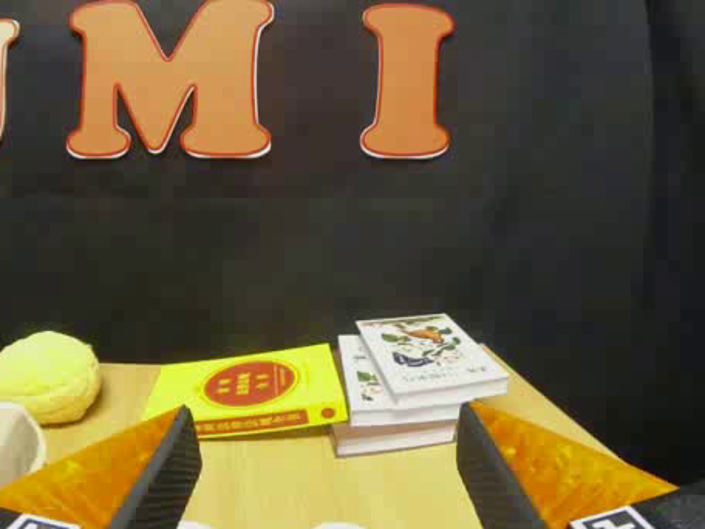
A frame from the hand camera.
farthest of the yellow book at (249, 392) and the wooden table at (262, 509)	The yellow book.
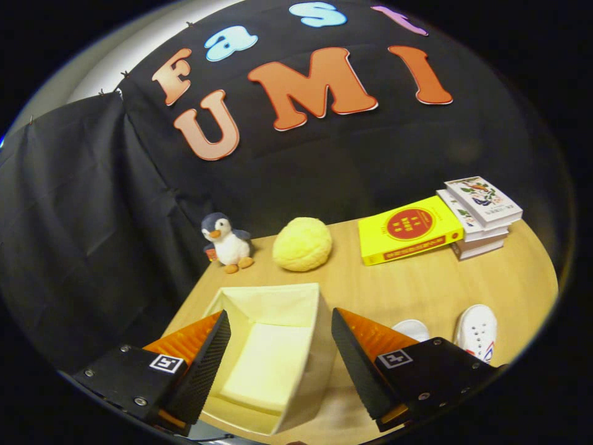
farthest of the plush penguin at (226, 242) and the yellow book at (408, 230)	The plush penguin.
